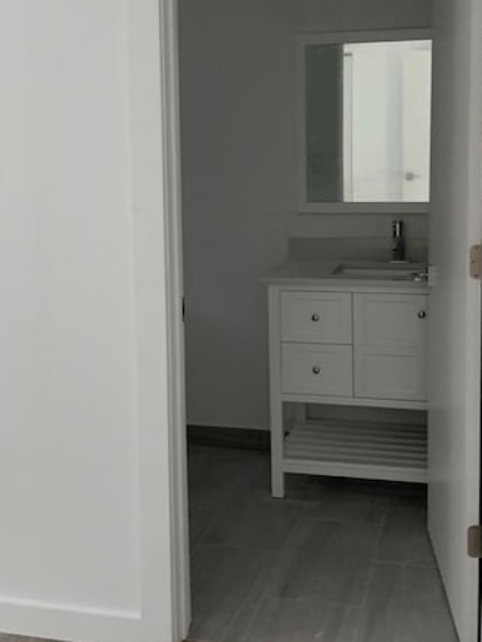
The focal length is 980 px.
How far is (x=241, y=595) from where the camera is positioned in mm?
3045

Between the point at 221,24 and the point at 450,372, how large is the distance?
6.83 ft

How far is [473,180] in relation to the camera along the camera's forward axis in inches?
96.1

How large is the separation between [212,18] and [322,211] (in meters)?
0.97

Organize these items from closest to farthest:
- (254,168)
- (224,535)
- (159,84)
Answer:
(159,84) → (224,535) → (254,168)

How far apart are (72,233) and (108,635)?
1105 mm

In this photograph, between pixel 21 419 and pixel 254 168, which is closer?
pixel 21 419

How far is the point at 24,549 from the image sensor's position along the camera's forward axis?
2805 millimetres

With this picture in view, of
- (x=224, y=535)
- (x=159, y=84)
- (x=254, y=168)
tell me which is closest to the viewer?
(x=159, y=84)

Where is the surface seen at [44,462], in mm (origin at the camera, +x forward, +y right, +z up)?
(2737, -543, -388)

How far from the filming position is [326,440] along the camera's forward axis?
12.8ft

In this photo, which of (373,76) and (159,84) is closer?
(159,84)

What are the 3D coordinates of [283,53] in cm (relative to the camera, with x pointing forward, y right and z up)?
(408, 18, 113)

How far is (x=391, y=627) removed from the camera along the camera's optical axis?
9.30ft

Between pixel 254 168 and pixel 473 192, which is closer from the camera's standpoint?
pixel 473 192

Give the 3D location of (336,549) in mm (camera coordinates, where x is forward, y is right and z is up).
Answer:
(3374, 320, -761)

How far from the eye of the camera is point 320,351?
3.73 m

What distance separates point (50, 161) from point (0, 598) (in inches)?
49.4

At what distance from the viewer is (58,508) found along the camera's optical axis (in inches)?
108

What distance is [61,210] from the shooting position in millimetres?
2571

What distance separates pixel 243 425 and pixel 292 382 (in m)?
0.75

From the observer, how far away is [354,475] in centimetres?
372

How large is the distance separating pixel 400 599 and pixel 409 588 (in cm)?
9
